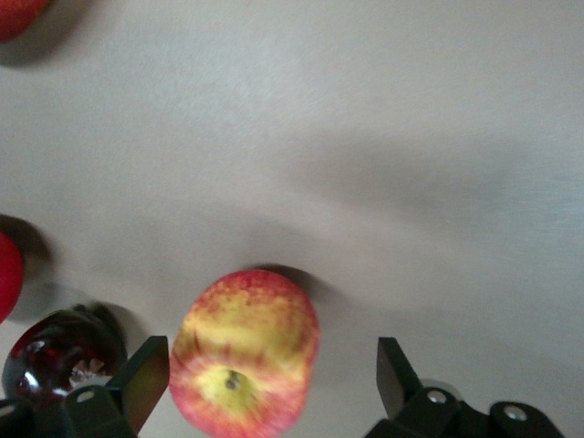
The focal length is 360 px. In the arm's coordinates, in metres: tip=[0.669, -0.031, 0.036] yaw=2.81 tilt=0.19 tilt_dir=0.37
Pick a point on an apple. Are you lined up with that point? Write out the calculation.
Apple: pixel (244, 351)
Going straight down, the gripper lands at: (272, 356)
Offset right in the picture: about -0.006 m
Offset up in the picture: about 0.016 m
Picture right, in the arm's axes = (cos(yaw), sin(yaw)) = (cos(2.81), sin(2.81)) = (-0.946, 0.326)
Picture up, in the arm's axes = (-sin(yaw), cos(yaw)) = (-0.326, -0.946)
Move = offset right * picture right + offset up * picture up = -0.006 * (-0.946, 0.326) + 0.016 * (-0.326, -0.946) = (0.000, -0.017) m
Target = tip + move = (0.669, -0.031) + (0.000, -0.017) = (0.669, -0.048) m
Length of the move = sqrt(0.000^2 + (-0.017)^2) = 0.017 m
Lined up (within 0.02 m)? 0.017 < 0.02, so yes
